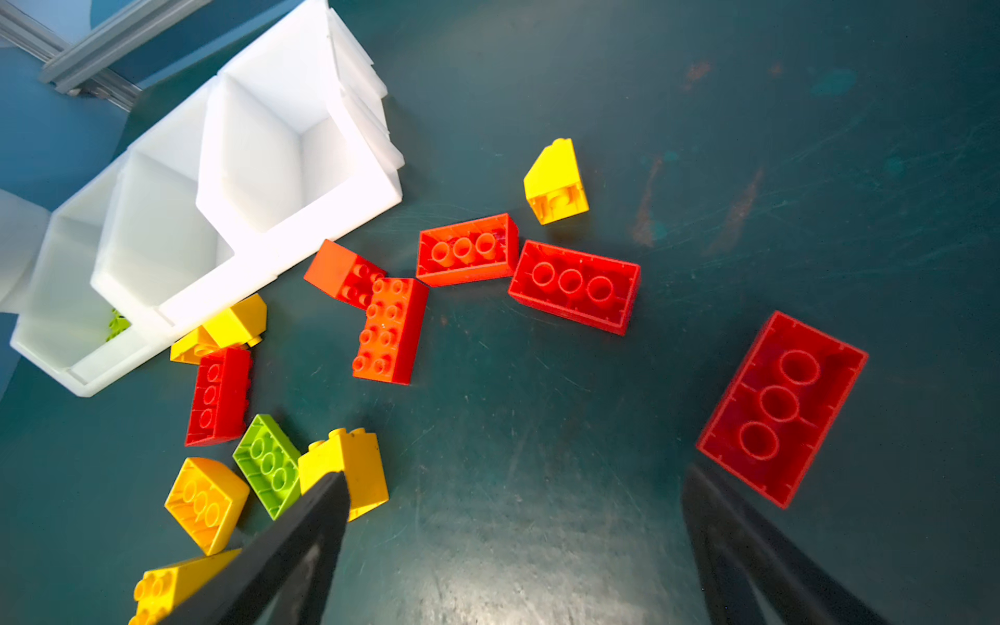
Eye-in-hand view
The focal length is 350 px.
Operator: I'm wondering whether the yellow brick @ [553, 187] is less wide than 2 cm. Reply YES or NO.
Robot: NO
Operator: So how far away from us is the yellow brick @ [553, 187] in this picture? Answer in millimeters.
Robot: 200
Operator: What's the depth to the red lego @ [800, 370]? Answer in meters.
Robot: 0.144
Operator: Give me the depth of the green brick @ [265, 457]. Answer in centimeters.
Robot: 24.3
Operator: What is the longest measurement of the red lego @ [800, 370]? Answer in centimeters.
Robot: 6.4
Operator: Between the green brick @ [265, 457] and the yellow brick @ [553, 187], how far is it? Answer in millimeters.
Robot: 257
